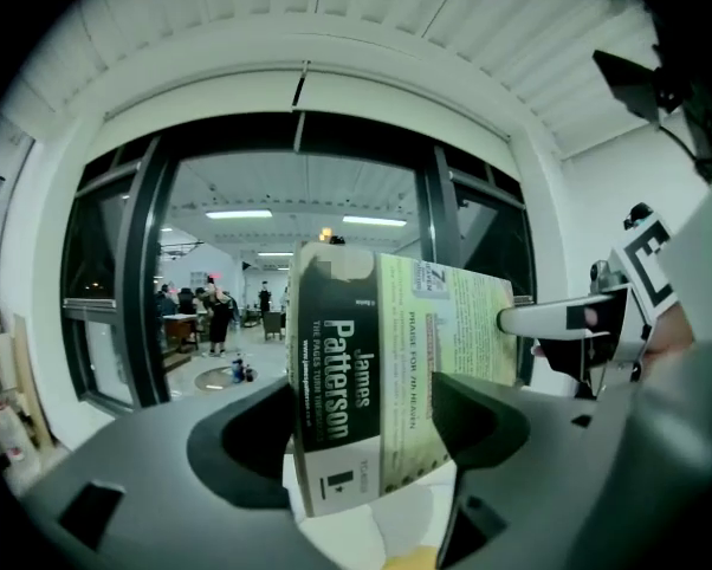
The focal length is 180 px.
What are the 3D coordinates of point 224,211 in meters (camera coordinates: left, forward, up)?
(2.119, 2.384, 1.201)

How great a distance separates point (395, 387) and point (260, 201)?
3604mm

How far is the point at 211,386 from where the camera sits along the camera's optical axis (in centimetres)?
105.9

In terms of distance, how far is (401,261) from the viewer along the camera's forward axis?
0.117 metres

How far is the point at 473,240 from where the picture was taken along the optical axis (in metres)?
0.928

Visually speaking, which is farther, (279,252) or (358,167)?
(279,252)

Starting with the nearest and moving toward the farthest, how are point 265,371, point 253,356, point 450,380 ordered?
1. point 450,380
2. point 265,371
3. point 253,356

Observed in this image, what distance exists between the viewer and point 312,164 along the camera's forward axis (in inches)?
80.51

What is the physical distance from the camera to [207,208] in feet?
8.877

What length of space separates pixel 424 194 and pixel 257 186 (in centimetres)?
258.0

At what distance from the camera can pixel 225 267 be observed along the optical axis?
164.60 inches

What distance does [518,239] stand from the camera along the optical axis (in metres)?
1.047

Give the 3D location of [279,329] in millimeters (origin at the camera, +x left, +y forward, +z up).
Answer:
(2040, 4465, -1178)

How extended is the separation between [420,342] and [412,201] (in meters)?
3.395

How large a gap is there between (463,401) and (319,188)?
3.058 metres

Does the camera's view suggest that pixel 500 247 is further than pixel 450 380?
Yes

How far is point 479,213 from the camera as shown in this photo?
37.78 inches

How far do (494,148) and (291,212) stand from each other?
10.092ft

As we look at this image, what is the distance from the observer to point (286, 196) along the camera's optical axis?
2.784 m

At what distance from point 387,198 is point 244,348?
4.184 m

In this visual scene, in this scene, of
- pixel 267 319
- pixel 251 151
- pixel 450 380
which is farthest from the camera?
pixel 267 319

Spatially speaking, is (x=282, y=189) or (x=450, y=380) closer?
(x=450, y=380)

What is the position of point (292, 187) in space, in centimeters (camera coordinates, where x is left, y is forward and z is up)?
(99.0, 251.6, 153.1)
